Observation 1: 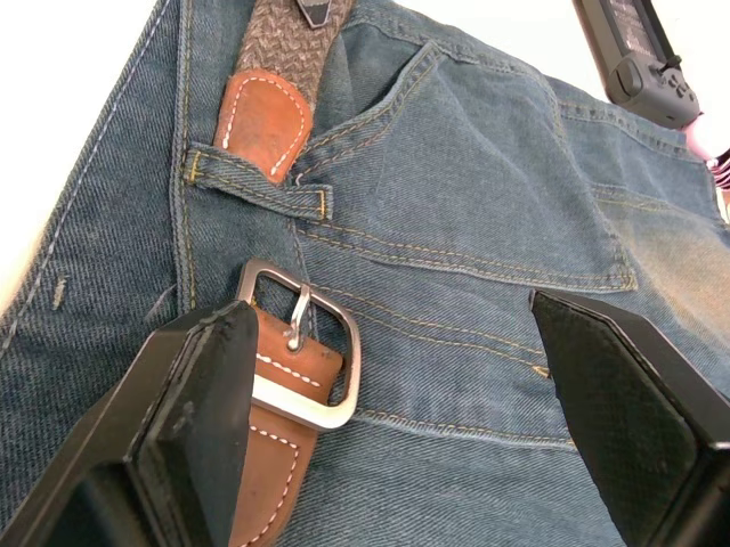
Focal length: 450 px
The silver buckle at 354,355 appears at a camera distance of 13.2 centimeters.
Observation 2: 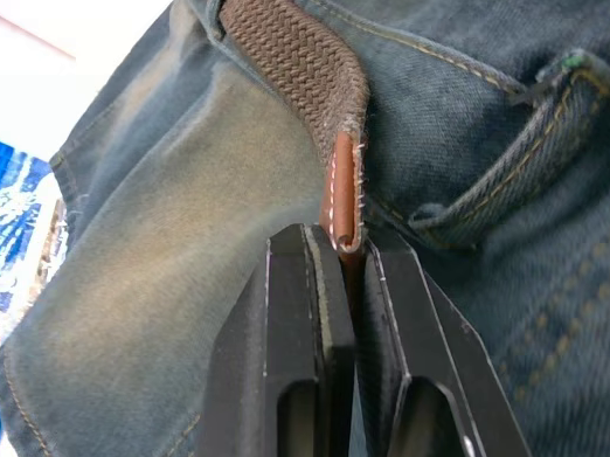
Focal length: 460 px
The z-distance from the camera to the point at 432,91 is 9.5 centimeters.
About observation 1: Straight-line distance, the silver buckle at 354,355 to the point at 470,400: 4.8 centimeters.
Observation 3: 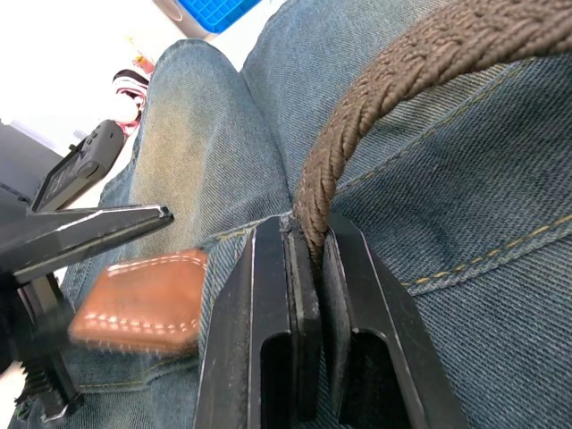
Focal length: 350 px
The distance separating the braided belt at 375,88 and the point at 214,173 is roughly 10.5 centimeters.
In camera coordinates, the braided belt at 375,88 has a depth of 6.8 centimeters.
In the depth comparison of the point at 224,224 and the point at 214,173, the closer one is the point at 224,224.
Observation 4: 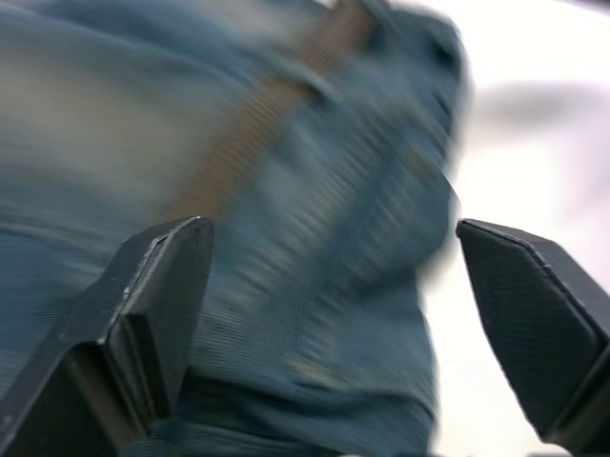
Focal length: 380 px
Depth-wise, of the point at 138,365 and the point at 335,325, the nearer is the point at 138,365.
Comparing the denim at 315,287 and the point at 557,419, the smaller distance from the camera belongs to the point at 557,419.
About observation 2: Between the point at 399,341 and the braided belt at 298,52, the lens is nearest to the point at 399,341.
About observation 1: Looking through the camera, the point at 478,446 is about 14.7 centimeters away.
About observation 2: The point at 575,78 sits 7.6 centimeters from the camera.
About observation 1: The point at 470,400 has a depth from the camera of 15.2 centimeters.
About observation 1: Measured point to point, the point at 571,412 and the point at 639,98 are 36.5 centimeters apart.
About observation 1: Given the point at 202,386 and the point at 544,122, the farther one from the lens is the point at 544,122.
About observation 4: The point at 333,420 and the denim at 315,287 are 4.8 centimeters apart.
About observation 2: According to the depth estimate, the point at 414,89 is 9.9 centimeters from the camera.
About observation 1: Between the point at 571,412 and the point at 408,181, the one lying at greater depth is the point at 408,181.
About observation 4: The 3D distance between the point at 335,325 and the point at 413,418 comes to 4.0 centimeters.
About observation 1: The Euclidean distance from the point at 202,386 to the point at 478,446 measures 11.1 centimeters.
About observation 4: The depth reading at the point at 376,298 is 15.2 centimeters.
